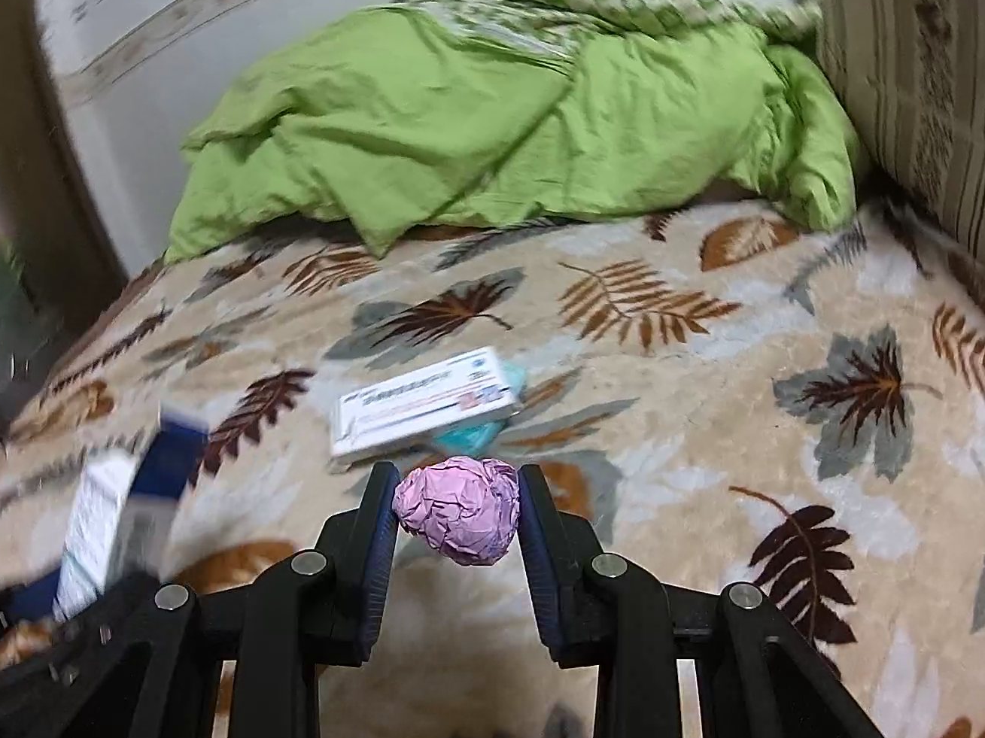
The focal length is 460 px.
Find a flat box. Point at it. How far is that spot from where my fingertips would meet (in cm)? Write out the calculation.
Where the fingertips would meet: pixel (457, 481), depth ≈ 12.9 cm
Flat box: pixel (427, 403), depth ≈ 27.1 cm
Forward = object depth − fingertip depth = 27.1 − 12.9 = 14.2 cm
Right of the fingertips ≈ -1.6 cm
Down from the fingertips ≈ -0.7 cm
Distance = √(forward² + right² + down²) = √(14.2² + (-1.6)² + (-0.7)²) = 14.3 cm
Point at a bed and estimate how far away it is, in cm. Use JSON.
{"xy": [725, 437], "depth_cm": 23.3}
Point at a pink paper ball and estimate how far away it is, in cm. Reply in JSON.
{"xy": [457, 508], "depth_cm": 10.9}
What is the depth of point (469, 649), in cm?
17.2
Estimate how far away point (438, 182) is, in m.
0.514
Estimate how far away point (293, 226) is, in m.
0.642
